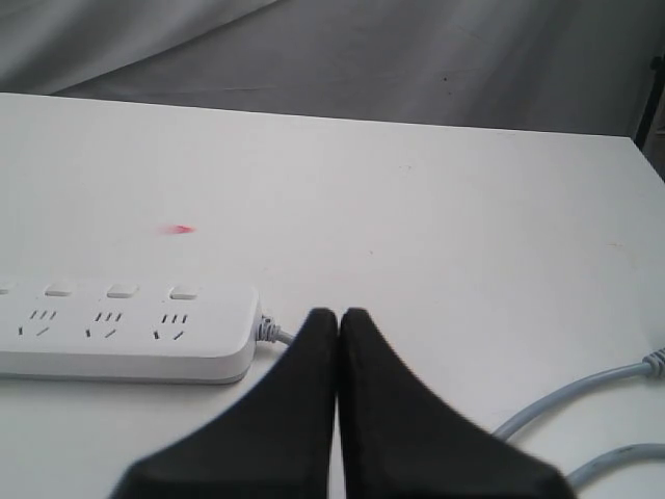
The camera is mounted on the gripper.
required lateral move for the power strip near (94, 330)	Left.
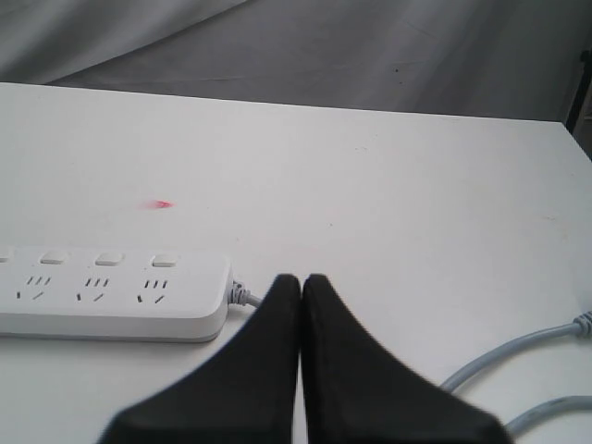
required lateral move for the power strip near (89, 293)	Left.
